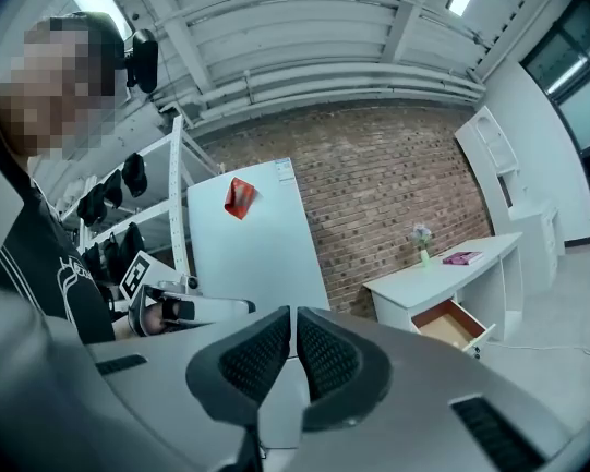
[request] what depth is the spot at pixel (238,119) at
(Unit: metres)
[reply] 1.50 meters
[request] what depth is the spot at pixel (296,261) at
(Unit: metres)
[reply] 0.68 meters
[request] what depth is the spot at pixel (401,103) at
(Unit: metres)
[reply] 1.51 meters
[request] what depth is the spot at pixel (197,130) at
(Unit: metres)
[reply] 1.46 meters
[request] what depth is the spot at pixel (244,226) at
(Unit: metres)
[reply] 0.70 meters
